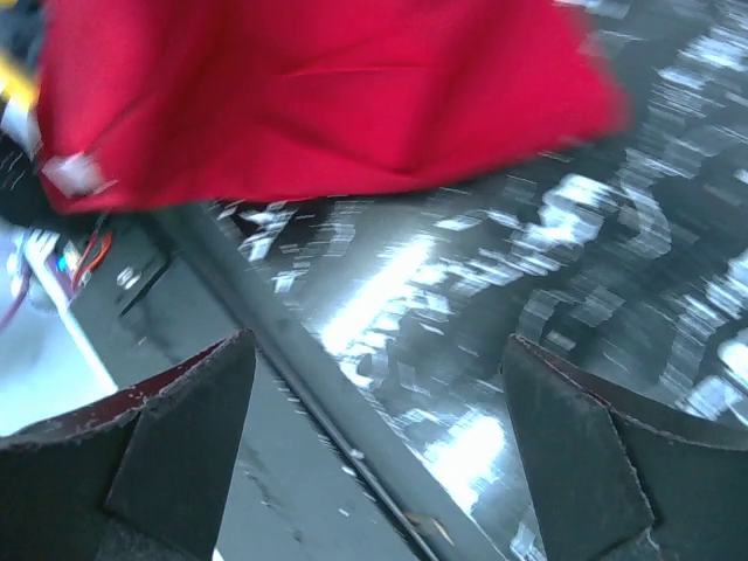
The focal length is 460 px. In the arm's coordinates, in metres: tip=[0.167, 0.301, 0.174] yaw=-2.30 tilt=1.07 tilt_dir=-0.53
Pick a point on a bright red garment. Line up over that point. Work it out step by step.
Bright red garment: at (195, 99)
Where the gripper would land: (459, 353)
Offset right in the picture ~ -0.130 m
Offset up in the picture ~ 0.145 m
Picture right, in the arm's axes = (cos(yaw), sin(yaw)) = (cos(-2.30), sin(-2.30)) = (-0.666, -0.746)
Picture up, in the arm's axes = (-sin(yaw), cos(yaw)) = (0.746, -0.666)
Move = offset right * picture right + offset up * picture up = -0.130 * (-0.666, -0.746) + 0.145 * (0.746, -0.666) = (0.195, 0.000) m
Target = tip + move = (0.167, 0.301) + (0.195, 0.000) = (0.362, 0.301) m
Length of the move = sqrt(0.195**2 + 0.000**2) = 0.195 m
Already lined up (within 0.02 m)? 0.195 >= 0.02, so no
